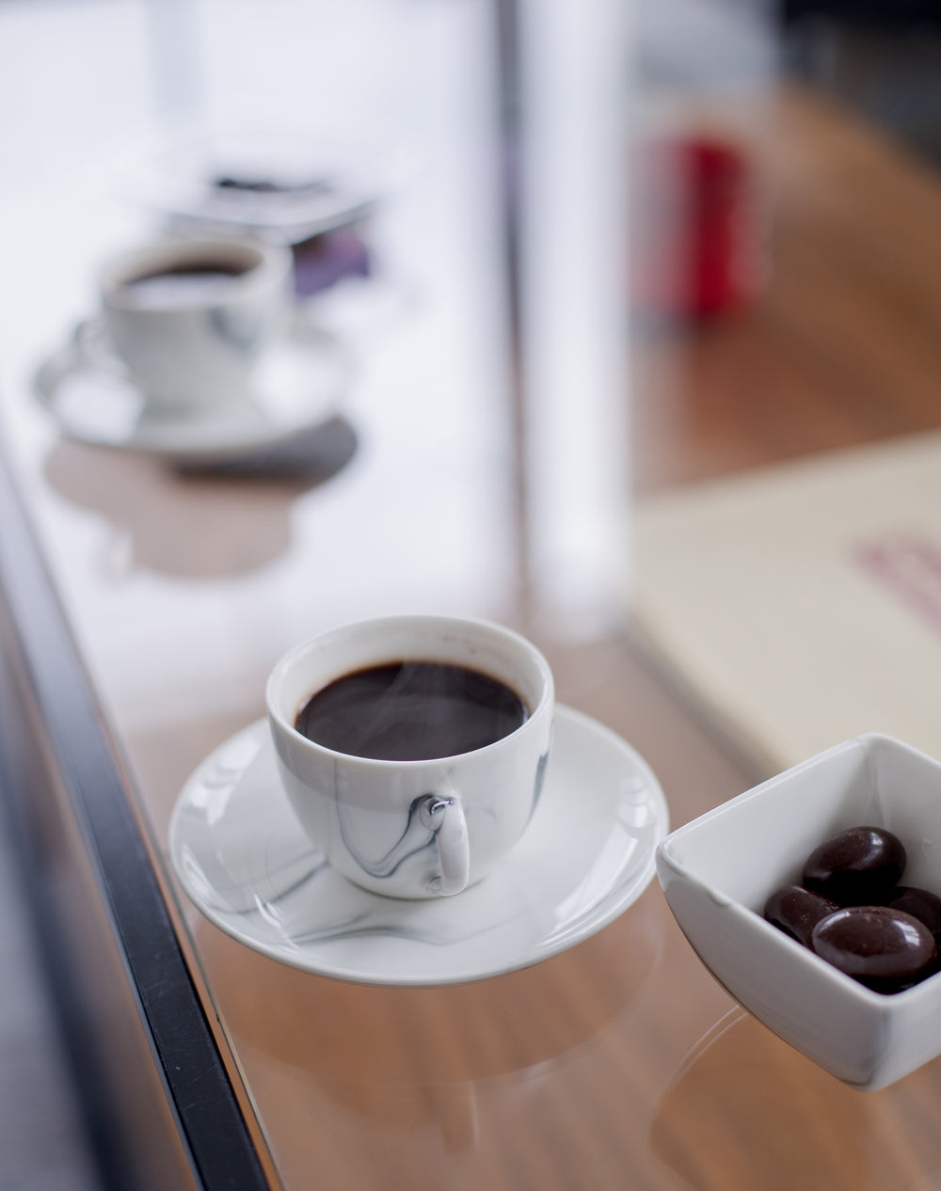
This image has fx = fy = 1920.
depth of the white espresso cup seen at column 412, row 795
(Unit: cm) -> 45.6cm
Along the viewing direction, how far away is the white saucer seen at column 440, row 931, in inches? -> 18.6in
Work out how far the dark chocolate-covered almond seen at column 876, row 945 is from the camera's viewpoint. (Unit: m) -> 0.429m
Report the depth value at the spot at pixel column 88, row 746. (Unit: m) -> 0.578m
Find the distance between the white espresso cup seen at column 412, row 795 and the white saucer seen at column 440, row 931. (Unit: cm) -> 3.9cm
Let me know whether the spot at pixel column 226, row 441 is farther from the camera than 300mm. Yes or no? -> Yes
